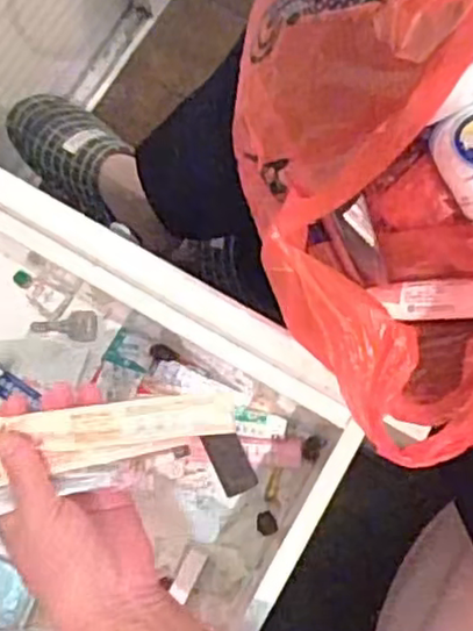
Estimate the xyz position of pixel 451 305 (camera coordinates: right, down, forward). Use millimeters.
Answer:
(127, -7, 458)

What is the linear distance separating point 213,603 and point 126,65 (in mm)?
788

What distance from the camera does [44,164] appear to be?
0.906 meters

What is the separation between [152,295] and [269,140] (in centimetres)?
15.2

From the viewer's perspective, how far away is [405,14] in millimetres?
364

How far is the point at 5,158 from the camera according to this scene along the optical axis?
1.023 m

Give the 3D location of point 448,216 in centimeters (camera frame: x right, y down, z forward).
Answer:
(12.3, -5.8, 45.1)

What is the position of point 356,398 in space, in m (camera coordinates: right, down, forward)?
(0.055, 0.037, 0.358)

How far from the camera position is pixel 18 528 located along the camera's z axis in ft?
1.463

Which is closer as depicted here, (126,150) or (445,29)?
(445,29)

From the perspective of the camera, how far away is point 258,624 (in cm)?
48.0

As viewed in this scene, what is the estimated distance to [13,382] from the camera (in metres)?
0.636

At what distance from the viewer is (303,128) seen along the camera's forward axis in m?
0.403

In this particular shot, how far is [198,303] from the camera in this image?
51.7 centimetres

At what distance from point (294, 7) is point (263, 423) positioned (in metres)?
0.329

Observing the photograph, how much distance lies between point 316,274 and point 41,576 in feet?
0.717

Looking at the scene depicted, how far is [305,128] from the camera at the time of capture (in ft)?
1.321

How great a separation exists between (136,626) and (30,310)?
32.1 cm

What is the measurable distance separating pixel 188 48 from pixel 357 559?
78.7cm
